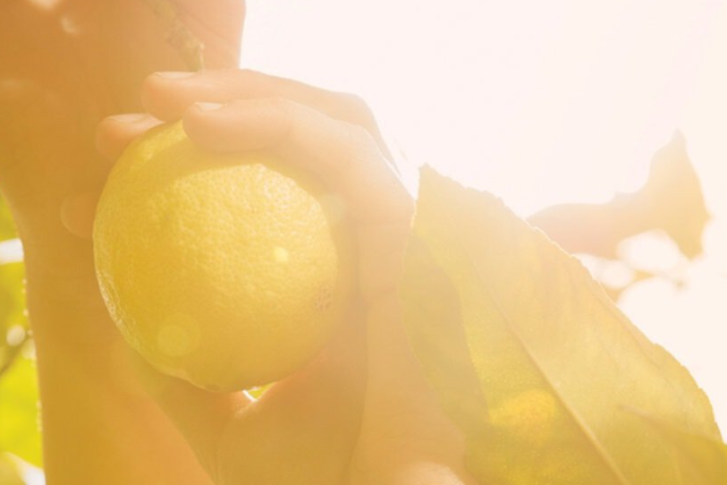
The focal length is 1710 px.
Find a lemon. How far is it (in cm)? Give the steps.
Pixel: (219, 260)
Edges: (109, 177), (324, 344)
Size in pixels = sqrt((324 - 109)^2 + (344 - 177)^2) = 272 px
True size ≈ 7.2 cm
Depth = focal length * true size / size in pixels = 1710 * 7.2 / 272 = 45.3 cm
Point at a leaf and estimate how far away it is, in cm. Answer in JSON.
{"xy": [549, 381], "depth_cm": 33.3}
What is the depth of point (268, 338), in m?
0.448
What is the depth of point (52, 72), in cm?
54.9
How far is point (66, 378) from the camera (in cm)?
59.9
